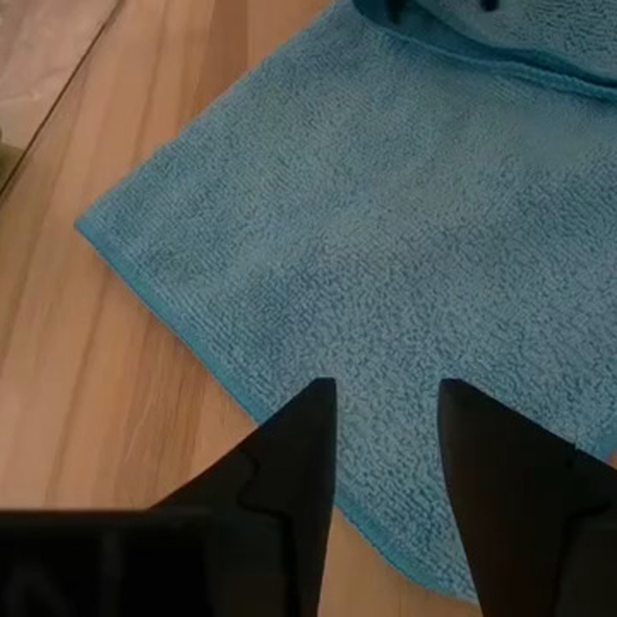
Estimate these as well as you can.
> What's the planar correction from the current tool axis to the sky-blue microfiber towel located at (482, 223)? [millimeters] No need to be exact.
36 millimeters right, 19 millimeters up
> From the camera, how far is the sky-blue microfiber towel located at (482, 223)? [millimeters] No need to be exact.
191 millimeters
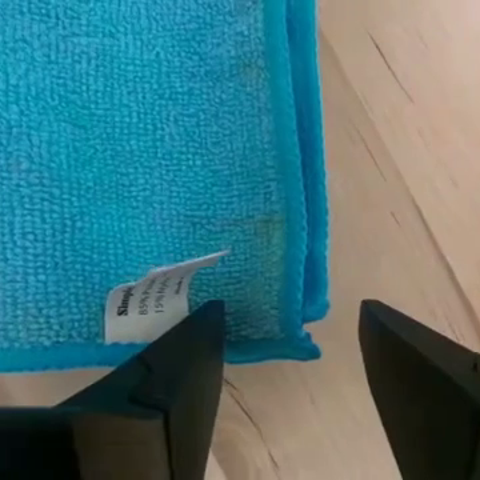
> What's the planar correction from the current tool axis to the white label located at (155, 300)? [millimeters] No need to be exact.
38 millimeters left, 1 millimeter up
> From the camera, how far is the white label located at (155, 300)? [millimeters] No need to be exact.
114 millimeters
